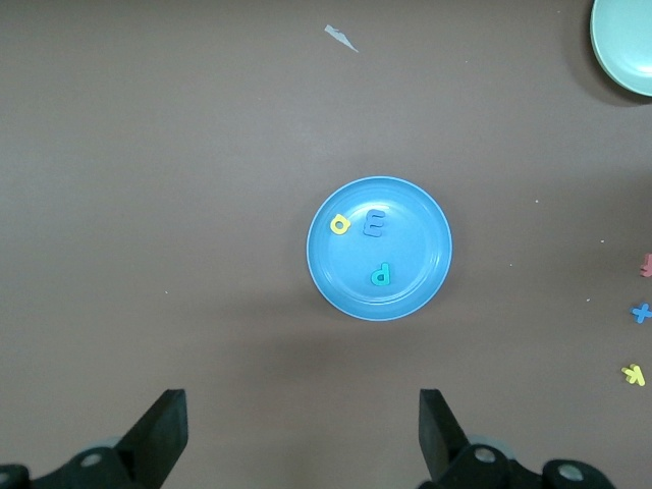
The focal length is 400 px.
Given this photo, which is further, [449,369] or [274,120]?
[449,369]

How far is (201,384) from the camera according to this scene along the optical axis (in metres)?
0.576

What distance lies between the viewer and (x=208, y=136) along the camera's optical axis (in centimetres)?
53.8

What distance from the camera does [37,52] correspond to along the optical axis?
0.523m

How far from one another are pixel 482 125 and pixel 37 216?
632mm

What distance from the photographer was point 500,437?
1.938ft

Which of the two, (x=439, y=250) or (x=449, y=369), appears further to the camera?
(x=449, y=369)

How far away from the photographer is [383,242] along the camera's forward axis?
1.807 feet

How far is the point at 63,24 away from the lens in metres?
0.520

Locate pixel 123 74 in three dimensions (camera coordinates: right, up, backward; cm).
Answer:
(-27.7, 23.5, -52.8)

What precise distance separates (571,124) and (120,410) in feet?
2.508

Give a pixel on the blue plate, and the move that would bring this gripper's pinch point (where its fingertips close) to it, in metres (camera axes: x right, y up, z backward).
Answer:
(408, 229), offset (0.120, 0.089, -0.385)

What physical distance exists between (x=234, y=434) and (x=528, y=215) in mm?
533

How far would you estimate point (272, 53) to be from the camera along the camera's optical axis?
527 millimetres

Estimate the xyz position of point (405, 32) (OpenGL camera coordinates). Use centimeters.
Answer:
(10.3, 29.1, -52.6)

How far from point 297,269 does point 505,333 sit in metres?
0.317

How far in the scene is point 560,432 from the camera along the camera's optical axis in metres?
0.591
